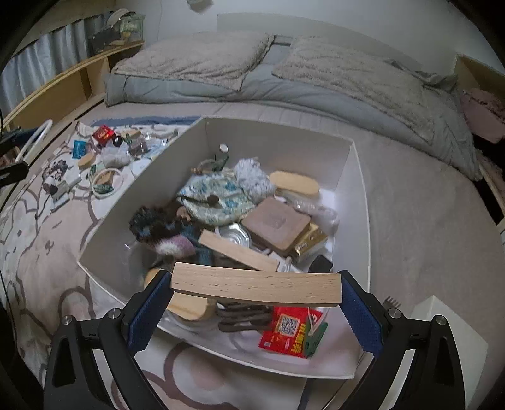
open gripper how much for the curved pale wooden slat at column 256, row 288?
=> 1.8 centimeters
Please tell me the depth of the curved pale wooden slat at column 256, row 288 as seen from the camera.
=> 9.6 centimeters
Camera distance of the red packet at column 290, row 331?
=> 19.3 centimeters
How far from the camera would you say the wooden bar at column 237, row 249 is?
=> 21.3 centimeters
